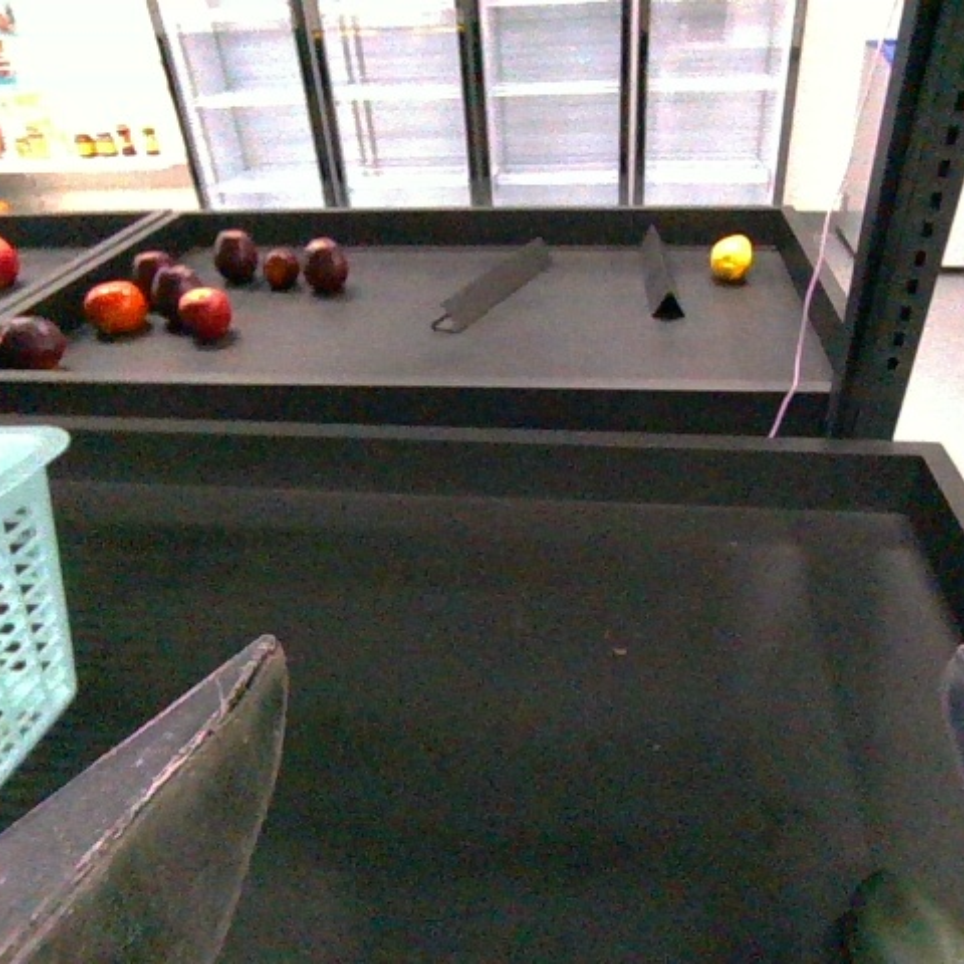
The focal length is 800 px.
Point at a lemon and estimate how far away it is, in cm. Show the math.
Position in the image: (730, 260)
Edge pixels: (732, 233), (732, 284)
Apparent span = 284 - 233 = 51 px
Real span ≈ 8.9 cm
Depth = focal length · real span / apparent span = 800 · 8.9 / 51 = 139.6 cm
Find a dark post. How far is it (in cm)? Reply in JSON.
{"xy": [910, 201], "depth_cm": 65.5}
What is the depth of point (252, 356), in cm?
114.5
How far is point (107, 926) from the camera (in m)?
0.066
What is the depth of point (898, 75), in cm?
63.1
